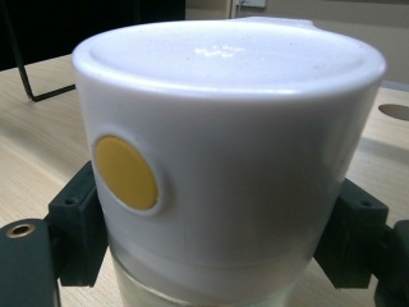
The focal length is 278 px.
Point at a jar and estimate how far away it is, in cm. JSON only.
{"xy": [226, 166], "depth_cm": 4.7}
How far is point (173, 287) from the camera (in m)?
0.07
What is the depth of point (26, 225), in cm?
6.5
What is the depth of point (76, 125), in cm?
29.6
